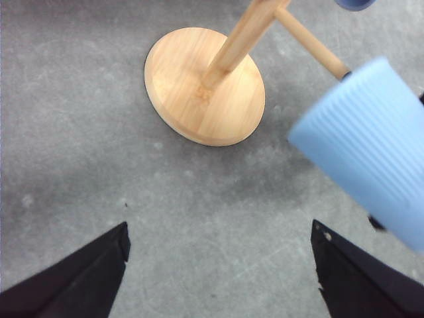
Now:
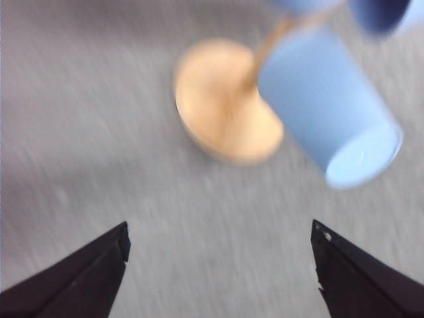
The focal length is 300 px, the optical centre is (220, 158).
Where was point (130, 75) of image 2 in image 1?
[93, 64]
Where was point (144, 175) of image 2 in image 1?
[118, 171]
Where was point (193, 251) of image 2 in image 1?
[177, 246]
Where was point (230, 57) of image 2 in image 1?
[201, 39]
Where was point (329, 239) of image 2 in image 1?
on the gripper
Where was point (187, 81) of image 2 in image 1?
[156, 66]
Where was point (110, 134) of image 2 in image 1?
[76, 129]
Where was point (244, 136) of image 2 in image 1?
[222, 120]
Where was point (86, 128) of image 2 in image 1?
[48, 124]
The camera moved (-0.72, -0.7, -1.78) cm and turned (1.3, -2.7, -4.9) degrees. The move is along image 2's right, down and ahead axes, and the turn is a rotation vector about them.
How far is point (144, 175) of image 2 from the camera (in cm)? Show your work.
Match in image 1: (118, 171)
Lens distortion: small
With the camera's turn undone = (118, 171) rotated by (-1.3, 2.7, 4.9) degrees = (132, 170)
Parallax in x = 132 - 144 = -12 px
Pixels from centre = 132 - 220 = -88 px
Depth = (focal length * move right - pixels from centre * move ahead) / parallax = (300 * (-0.72) - (-88) * (-1.78)) / (-12) = (-216 - 156.64) / (-12) = -372.64 / (-12) = 31.1 cm
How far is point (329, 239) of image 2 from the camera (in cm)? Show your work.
Match in image 1: it moves with the camera, so can't triangulate
Depth ≈ 11.0 cm
